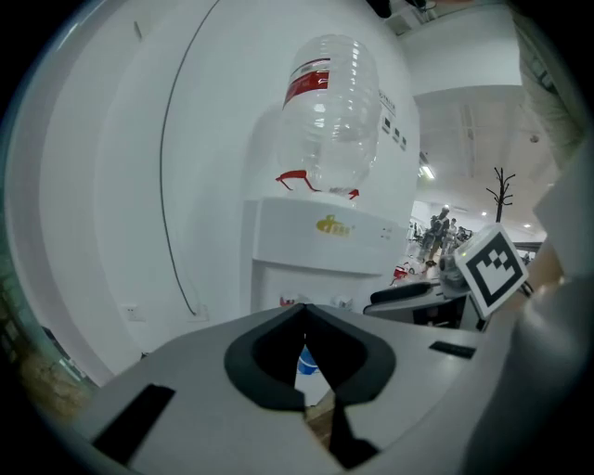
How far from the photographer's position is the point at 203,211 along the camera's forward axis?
387mm

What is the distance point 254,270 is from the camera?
242mm

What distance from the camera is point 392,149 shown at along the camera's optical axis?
2.435 ft

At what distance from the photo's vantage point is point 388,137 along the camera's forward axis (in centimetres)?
69.7

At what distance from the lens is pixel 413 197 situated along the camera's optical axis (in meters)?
1.062

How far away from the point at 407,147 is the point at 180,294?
1669 millimetres

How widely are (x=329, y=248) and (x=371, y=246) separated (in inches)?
3.02

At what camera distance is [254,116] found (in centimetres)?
37.1

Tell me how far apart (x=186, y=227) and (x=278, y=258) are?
360 mm

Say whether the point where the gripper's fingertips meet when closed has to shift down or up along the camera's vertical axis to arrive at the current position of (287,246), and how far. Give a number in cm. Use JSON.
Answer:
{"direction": "up", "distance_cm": 4.0}

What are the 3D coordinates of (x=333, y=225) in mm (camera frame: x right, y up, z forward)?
(55, 18, 215)

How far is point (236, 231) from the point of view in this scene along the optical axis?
45.0 centimetres

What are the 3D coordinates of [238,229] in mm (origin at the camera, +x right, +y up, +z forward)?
(-202, 27, 453)

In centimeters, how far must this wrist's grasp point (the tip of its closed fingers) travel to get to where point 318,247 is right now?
12.1

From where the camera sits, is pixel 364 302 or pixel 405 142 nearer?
pixel 364 302

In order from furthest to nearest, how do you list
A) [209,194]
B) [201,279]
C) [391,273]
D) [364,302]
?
[201,279] > [209,194] > [364,302] > [391,273]

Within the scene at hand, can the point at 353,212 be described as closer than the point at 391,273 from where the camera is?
Yes

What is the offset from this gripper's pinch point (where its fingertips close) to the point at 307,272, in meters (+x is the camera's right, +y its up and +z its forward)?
(0.010, -0.015, 0.161)

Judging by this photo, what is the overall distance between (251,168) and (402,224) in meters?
1.225

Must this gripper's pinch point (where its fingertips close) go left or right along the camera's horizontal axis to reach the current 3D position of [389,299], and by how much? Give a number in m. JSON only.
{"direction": "right", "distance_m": 0.144}

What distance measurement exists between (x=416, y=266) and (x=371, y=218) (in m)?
1.272

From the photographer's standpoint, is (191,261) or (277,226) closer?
(277,226)

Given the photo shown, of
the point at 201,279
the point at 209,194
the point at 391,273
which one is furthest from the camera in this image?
the point at 201,279

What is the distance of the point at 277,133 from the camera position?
421 millimetres

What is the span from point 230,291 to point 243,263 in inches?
14.00

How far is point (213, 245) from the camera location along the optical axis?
1.396ft

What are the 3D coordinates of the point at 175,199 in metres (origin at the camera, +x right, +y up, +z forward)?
(-0.368, 0.113, 0.334)
